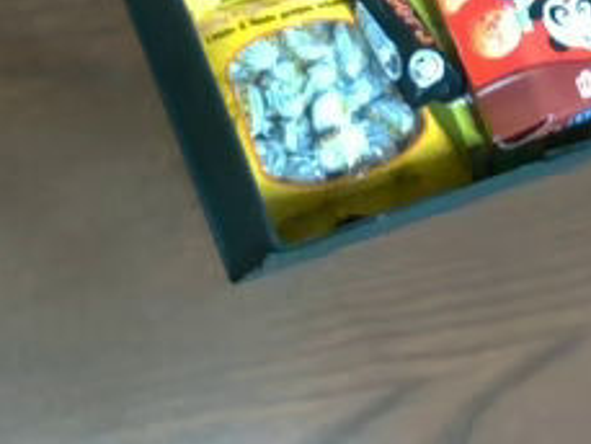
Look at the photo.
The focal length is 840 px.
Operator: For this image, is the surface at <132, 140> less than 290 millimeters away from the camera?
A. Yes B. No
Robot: B
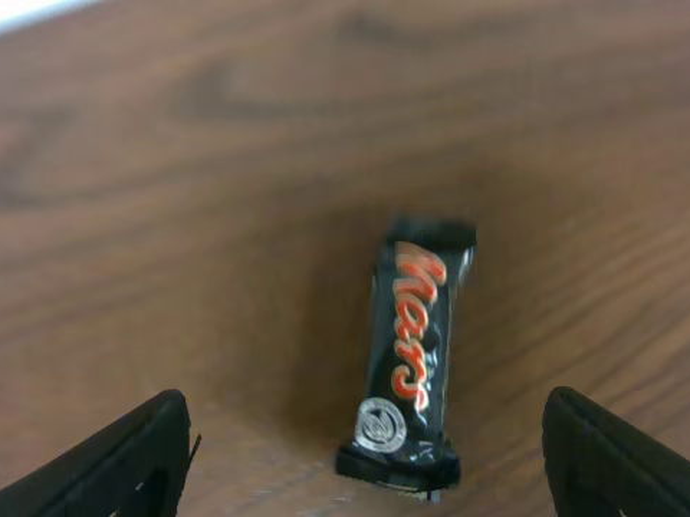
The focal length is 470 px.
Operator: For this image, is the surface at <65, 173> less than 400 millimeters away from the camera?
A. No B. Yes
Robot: B
